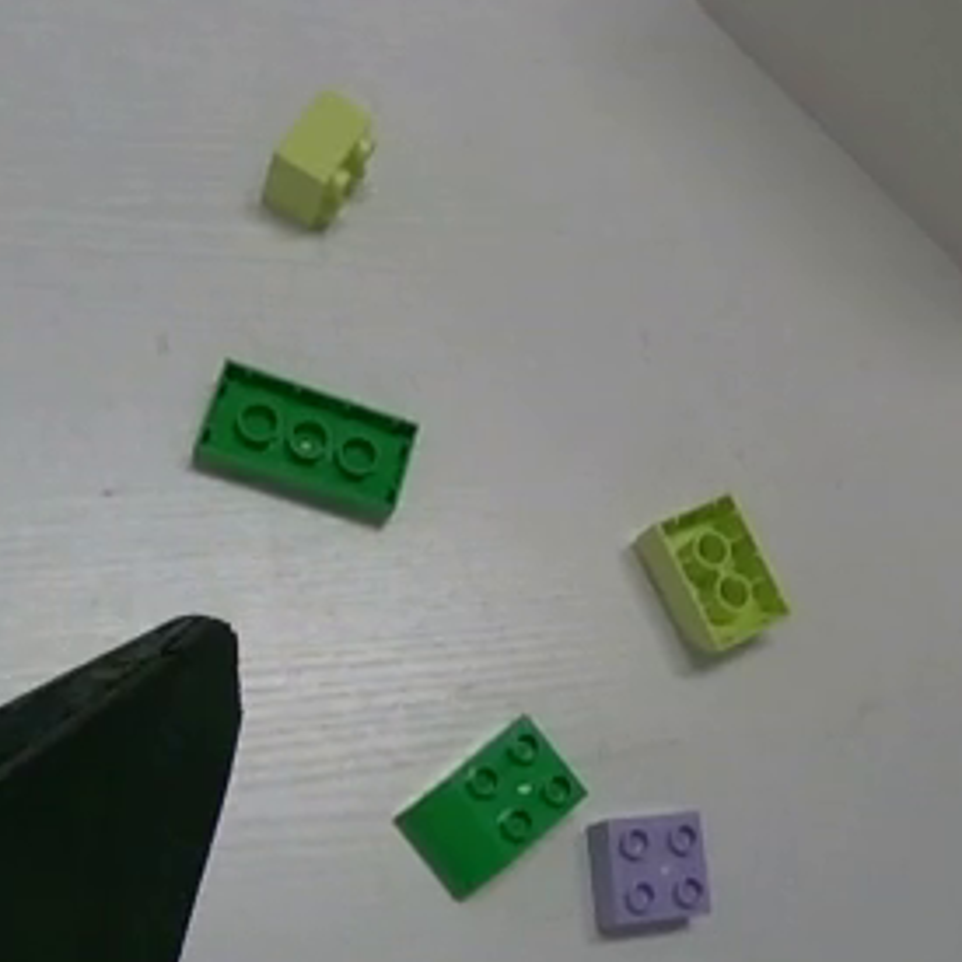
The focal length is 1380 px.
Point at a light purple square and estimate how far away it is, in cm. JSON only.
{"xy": [652, 869], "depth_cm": 42.0}
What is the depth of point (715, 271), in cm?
52.3
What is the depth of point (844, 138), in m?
0.55
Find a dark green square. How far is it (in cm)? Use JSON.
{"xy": [494, 806], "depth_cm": 40.8}
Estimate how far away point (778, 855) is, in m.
0.46
